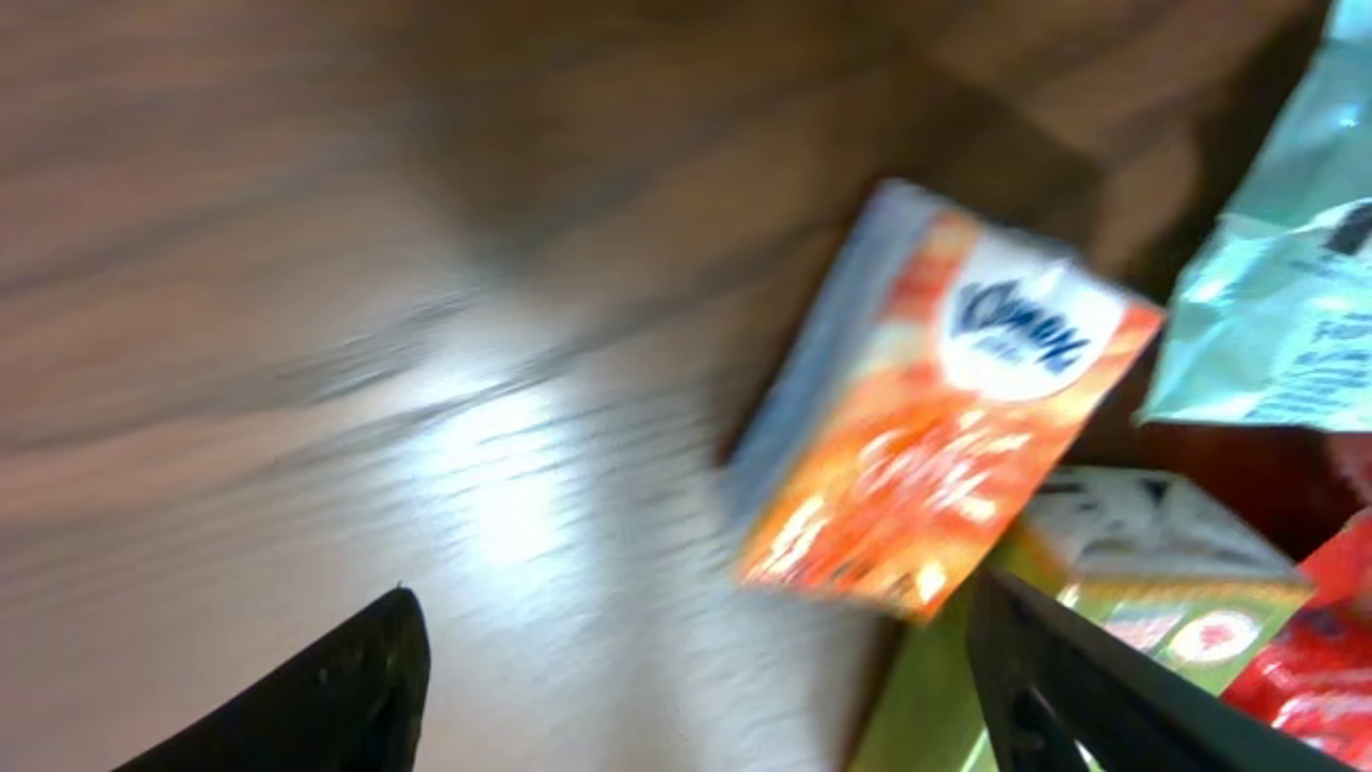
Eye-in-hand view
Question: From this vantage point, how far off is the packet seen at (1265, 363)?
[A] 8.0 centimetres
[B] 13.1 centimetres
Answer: [B]

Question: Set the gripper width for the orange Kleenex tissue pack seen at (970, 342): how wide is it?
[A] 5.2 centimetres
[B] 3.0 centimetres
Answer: [A]

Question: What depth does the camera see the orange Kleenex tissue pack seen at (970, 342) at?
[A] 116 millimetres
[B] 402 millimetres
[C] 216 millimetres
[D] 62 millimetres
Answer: [A]

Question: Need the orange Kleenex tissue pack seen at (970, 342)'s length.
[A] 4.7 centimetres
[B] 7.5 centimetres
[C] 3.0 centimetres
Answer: [B]

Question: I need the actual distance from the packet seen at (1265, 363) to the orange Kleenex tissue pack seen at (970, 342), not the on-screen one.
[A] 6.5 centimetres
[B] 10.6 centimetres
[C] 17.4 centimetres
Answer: [A]

